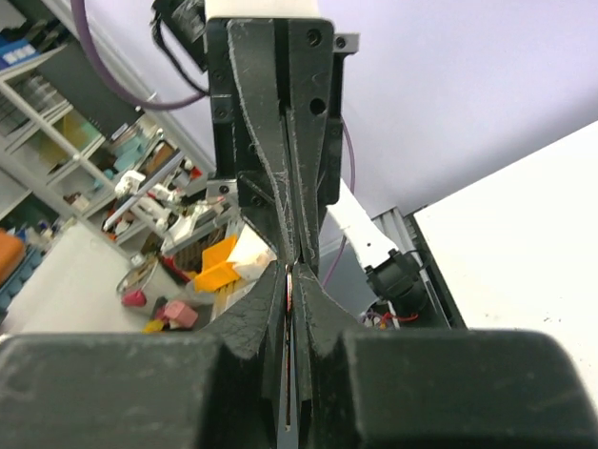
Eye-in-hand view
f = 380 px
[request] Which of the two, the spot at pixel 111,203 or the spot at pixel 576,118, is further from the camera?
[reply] The spot at pixel 111,203 is deeper.
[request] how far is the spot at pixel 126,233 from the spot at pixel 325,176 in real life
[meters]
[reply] Around 3.01 m, point to point.
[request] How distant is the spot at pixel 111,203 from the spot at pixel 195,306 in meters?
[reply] The distance is about 1.02 m.
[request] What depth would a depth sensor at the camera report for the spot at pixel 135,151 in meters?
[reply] Roughly 3.07 m from the viewpoint.
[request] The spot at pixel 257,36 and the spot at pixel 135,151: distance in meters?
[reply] Best guess: 3.23 m.
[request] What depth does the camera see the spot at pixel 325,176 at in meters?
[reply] Around 0.21 m.
